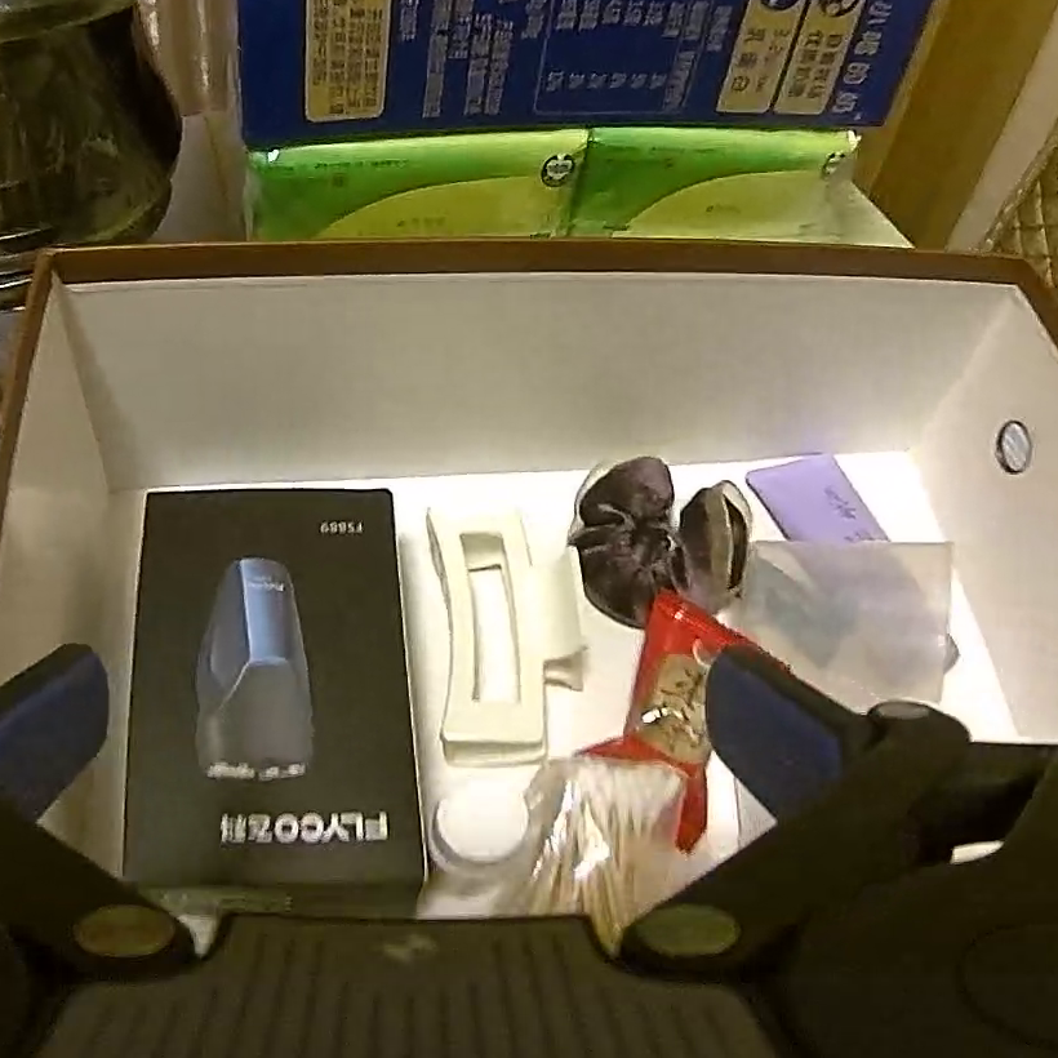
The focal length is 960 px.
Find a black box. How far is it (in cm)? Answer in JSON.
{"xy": [272, 781], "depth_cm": 24.3}
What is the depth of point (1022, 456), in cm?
31.3
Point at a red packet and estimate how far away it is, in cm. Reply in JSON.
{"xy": [681, 640], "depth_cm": 29.7}
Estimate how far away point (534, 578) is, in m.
0.313
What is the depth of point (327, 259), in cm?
27.7
